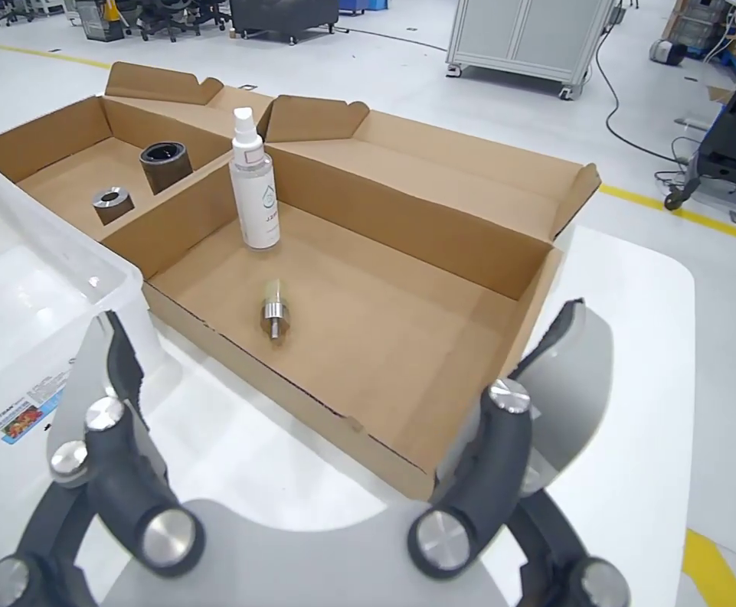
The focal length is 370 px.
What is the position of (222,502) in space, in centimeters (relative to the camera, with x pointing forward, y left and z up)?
(22.8, 9.4, -12.8)

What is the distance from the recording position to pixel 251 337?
0.307 meters

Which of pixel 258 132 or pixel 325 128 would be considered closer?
pixel 258 132

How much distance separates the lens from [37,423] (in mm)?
196

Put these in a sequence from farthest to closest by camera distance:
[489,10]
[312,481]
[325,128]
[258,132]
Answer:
[489,10], [325,128], [258,132], [312,481]

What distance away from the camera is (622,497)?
9.92 inches

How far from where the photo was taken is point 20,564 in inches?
2.22

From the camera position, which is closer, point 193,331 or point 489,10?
point 193,331

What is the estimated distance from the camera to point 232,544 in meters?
0.056

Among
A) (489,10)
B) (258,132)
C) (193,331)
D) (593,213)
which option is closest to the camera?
(193,331)

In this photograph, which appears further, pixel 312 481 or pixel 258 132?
pixel 258 132

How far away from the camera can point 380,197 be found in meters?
0.366

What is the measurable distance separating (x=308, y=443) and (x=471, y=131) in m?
2.278

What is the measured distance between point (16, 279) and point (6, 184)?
0.342ft

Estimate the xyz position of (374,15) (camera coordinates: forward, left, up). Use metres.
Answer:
(4.476, -0.082, 3.723)

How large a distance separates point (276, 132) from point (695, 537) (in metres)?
1.131

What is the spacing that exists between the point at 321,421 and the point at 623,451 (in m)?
0.216

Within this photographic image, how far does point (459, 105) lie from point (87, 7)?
3.964 m

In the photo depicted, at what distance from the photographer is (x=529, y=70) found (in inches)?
104.85

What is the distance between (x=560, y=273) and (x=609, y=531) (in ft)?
0.770

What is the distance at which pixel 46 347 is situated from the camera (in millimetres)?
181

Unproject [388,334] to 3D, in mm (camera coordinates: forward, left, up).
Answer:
(324, -15, -26)

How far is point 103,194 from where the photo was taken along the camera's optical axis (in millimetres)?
346
